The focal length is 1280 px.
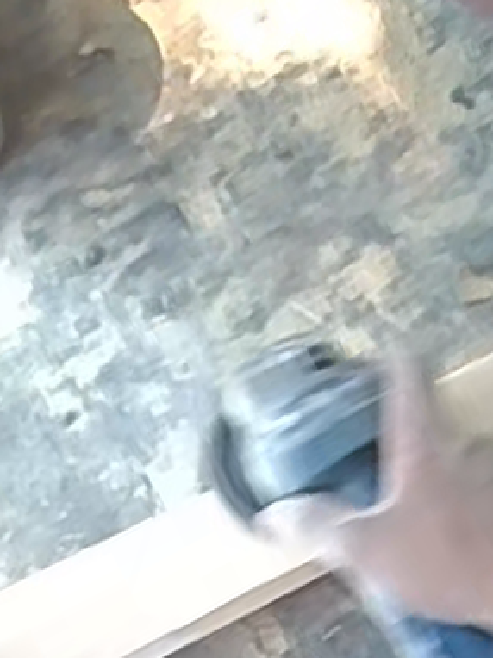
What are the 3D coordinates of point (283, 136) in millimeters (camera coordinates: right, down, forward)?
(24, -124, 826)

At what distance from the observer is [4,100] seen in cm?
84.3

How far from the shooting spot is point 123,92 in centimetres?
84.8

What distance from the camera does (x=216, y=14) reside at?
88.1 centimetres

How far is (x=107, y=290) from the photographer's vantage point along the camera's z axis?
2.527 feet

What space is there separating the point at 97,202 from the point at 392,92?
20.8 centimetres

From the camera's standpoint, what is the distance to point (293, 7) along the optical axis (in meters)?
0.88

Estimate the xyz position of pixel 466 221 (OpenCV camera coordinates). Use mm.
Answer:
(137, -67, 787)

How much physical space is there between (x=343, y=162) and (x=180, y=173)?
0.10 metres

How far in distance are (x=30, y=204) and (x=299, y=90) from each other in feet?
0.62

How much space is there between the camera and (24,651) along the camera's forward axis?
2.092ft

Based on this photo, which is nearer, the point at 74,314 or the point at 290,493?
the point at 290,493

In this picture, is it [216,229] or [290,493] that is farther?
[216,229]

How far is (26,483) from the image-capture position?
0.72m

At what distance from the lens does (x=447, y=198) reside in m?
0.80

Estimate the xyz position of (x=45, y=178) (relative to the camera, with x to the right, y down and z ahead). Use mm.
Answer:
(-123, -93, 807)

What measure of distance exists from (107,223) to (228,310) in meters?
0.10

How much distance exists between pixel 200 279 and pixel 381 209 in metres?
0.12

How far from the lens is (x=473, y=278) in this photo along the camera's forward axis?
30.17 inches

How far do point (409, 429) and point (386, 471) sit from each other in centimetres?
2.0
